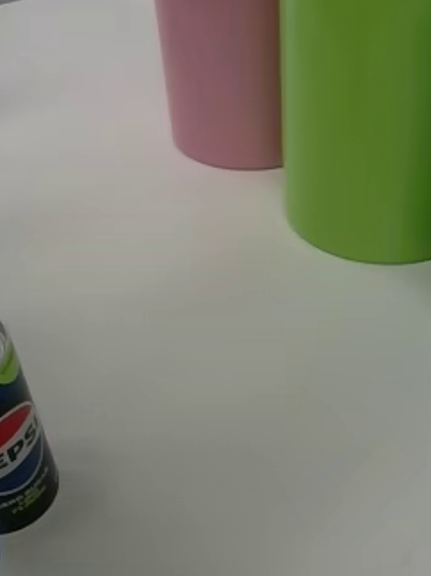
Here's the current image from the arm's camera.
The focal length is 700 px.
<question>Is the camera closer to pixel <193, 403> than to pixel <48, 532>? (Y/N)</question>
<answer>N</answer>
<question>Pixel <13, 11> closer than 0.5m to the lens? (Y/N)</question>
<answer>N</answer>
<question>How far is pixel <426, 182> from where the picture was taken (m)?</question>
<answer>~0.453m</answer>
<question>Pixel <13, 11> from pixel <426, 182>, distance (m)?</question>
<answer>~0.718m</answer>
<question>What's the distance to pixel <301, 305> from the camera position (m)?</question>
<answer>~0.465m</answer>
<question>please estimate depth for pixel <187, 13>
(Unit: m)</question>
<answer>~0.543m</answer>
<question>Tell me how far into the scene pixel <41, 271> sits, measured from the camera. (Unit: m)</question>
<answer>~0.509m</answer>
